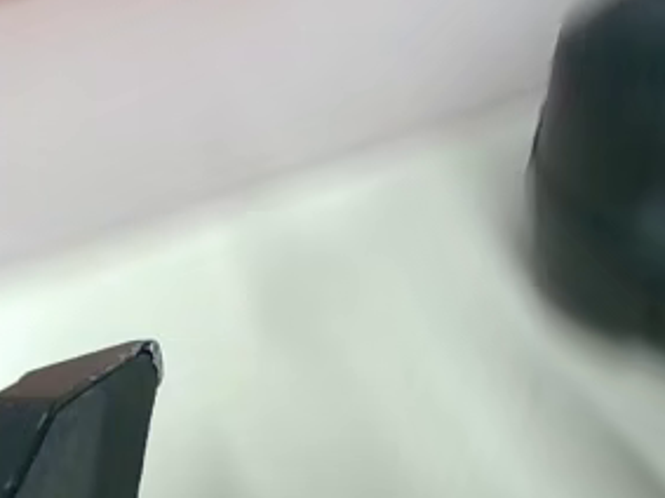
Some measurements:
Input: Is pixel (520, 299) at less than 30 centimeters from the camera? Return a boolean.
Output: true
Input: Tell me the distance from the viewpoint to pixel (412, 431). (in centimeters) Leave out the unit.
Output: 15.3
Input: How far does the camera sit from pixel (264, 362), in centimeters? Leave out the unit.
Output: 16.7
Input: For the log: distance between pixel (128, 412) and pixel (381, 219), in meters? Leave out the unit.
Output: 0.106
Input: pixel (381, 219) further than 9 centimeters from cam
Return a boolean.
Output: true
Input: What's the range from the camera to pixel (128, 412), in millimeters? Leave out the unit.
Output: 93
